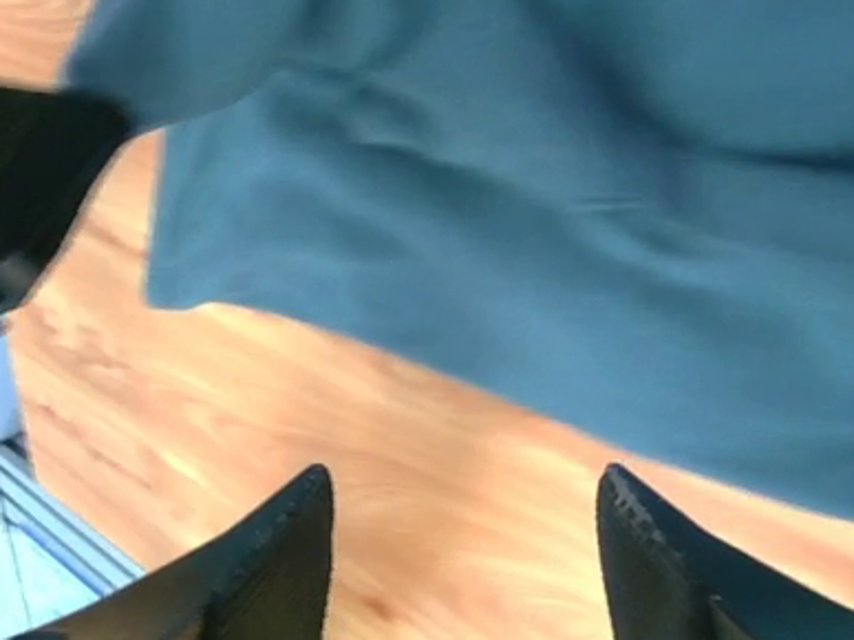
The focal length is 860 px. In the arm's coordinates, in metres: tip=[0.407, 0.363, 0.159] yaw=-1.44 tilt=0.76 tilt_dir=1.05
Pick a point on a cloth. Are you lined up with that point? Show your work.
Cloth: pixel (764, 160)
Going straight down, the gripper lands at: (735, 293)
Offset right in the image ≈ 0.002 m
Offset up in the image ≈ 0.037 m
Image right, in the arm's axes = (cos(yaw), sin(yaw)) = (cos(-1.44), sin(-1.44)) = (0.130, -0.991)
Image up, in the arm's axes = (-sin(yaw), cos(yaw)) = (0.991, 0.130)
Move = offset right × image right + offset up × image up = 0.002 × (0.130, -0.991) + 0.037 × (0.991, 0.130) = (0.037, 0.003) m
Target = tip + move = (0.407, 0.363) + (0.037, 0.003) = (0.444, 0.366) m
Distance to move = √(0.037² + 0.003²) = 0.037 m
Lined up (within 0.02 m)? 0.037 ≥ 0.02, so no
